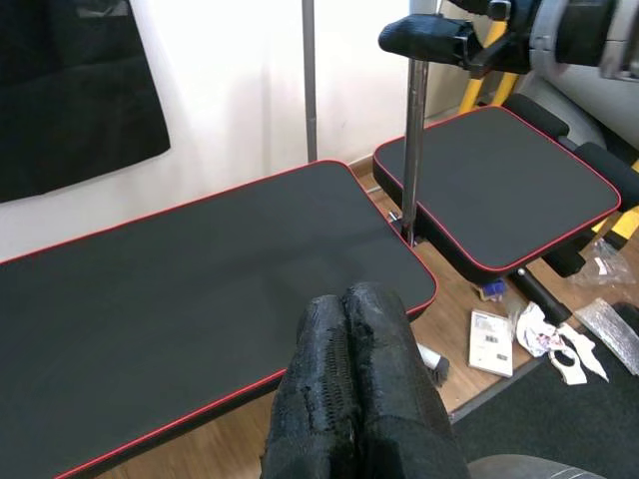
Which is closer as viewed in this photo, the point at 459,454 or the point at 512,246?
the point at 459,454

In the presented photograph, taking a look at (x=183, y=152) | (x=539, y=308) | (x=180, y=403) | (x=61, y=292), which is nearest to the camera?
(x=180, y=403)

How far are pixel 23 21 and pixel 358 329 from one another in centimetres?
62.8

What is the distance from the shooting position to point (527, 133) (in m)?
0.663

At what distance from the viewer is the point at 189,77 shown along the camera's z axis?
0.710 m

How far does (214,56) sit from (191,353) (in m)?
0.538

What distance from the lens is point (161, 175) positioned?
0.810 meters

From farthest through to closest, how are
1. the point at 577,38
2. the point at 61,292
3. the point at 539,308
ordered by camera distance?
the point at 539,308 → the point at 61,292 → the point at 577,38

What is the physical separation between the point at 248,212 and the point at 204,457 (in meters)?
0.512

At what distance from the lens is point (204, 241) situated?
488mm

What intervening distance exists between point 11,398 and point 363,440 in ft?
1.459

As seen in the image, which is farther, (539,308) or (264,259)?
(539,308)

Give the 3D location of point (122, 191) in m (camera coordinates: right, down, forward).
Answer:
(-0.393, -0.092, 0.779)

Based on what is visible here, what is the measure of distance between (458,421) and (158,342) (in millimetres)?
649

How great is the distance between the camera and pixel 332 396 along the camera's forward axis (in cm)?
6.5

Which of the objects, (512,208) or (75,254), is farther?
(512,208)

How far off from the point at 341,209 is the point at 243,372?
242 millimetres

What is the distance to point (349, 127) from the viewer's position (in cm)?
104.8

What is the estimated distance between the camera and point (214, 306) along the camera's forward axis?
437 mm

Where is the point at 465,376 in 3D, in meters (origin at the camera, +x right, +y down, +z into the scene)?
(0.301, 0.296, 0.867)

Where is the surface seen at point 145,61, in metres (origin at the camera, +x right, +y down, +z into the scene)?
(-0.272, -0.268, 0.608)

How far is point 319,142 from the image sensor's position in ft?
3.339

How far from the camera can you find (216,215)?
51.5 centimetres
